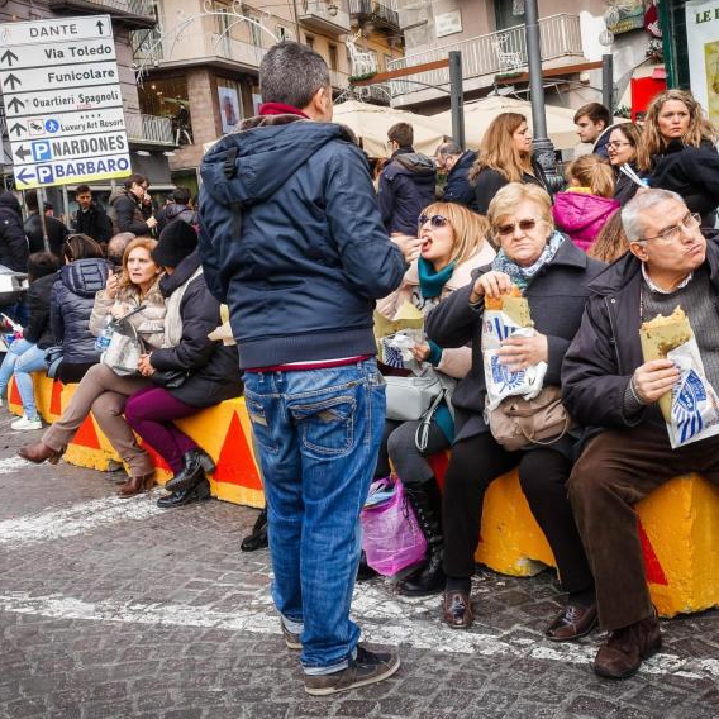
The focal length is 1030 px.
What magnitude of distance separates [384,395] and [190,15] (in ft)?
130

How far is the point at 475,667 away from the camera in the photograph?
11.6 feet

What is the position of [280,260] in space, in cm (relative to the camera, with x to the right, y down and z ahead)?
(-25, -31, 321)

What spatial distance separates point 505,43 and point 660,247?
1073 inches

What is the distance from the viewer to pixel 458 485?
4042 mm

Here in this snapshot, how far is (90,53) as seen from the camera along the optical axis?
1048 cm

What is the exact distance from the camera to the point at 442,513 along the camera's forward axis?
4191 millimetres

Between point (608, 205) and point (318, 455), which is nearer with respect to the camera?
point (318, 455)

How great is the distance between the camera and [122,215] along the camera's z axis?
1271cm

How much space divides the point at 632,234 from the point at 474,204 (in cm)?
406

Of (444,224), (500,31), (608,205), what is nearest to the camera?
(444,224)

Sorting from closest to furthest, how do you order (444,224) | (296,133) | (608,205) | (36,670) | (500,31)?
(296,133), (36,670), (444,224), (608,205), (500,31)

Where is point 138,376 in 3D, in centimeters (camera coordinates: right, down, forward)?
(-141, 11, 658)

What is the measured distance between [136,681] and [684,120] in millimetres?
3977

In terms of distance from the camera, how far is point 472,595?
425cm

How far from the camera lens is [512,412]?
388 centimetres

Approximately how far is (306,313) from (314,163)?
46 centimetres

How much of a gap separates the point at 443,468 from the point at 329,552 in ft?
4.29

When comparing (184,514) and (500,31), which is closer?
(184,514)

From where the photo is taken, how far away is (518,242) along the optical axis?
4.04m

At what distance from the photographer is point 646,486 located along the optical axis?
365 cm

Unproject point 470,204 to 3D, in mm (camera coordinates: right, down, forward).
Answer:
(828, -1159, 7677)

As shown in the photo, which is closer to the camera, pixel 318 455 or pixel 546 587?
pixel 318 455
